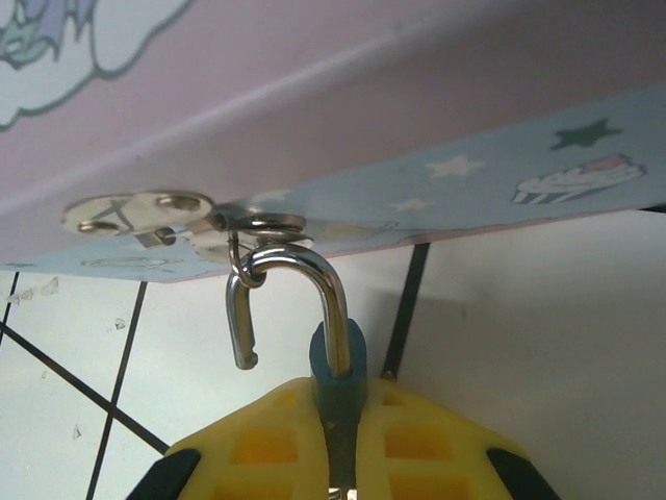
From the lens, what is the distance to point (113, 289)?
0.159m

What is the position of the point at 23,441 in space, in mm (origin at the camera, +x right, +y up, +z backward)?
(-135, -81, -178)

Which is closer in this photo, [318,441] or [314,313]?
[318,441]

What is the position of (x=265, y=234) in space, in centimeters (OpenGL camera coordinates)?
(-1.2, 0.4, -7.5)

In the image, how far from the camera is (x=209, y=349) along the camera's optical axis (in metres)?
0.129

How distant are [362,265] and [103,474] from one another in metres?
0.126

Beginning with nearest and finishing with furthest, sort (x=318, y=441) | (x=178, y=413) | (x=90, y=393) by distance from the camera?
(x=318, y=441), (x=178, y=413), (x=90, y=393)

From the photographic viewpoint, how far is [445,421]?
0.234ft

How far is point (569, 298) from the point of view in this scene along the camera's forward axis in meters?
0.082

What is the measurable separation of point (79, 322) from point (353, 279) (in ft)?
0.419

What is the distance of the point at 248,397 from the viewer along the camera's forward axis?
0.390ft

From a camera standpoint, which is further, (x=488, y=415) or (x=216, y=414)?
(x=216, y=414)

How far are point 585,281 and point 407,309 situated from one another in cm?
3.8

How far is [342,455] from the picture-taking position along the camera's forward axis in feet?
0.246

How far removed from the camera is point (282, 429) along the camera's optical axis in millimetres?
71

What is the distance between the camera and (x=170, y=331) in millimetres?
139

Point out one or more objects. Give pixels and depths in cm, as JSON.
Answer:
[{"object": "padlock", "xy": [338, 364], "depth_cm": 7.5}, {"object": "silver shackle", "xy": [302, 266], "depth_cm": 7.0}]
